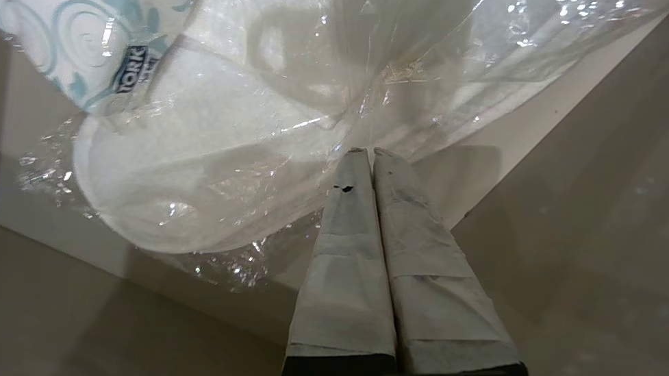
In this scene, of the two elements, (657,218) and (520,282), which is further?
(520,282)

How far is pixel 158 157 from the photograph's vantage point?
0.687ft

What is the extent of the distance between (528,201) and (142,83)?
0.174m

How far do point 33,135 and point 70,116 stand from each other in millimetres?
29

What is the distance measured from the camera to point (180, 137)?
0.671 feet

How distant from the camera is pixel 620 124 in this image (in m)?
0.166

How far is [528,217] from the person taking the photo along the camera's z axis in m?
0.192

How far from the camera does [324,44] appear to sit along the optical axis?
17.5cm

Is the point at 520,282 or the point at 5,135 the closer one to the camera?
the point at 520,282

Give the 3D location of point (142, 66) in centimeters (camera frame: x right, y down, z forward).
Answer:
(-7.8, -4.9, 17.8)

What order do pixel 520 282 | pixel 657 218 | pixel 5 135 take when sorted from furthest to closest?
pixel 5 135
pixel 520 282
pixel 657 218

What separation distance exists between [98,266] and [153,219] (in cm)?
11.0

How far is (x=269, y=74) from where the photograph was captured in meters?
0.189

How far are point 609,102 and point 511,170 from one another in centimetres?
5.4

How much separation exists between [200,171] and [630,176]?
176 millimetres

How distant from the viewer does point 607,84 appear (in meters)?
0.181

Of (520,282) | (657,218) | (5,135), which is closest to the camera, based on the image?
(657,218)

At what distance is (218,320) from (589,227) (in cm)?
25.1

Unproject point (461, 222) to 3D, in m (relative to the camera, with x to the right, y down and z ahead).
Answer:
(0.068, 0.019, 0.239)

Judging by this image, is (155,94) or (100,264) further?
(100,264)

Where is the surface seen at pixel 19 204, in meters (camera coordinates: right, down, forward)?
(-0.200, 0.010, 0.278)

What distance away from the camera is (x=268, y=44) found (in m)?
0.182

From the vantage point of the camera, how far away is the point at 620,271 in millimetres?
140
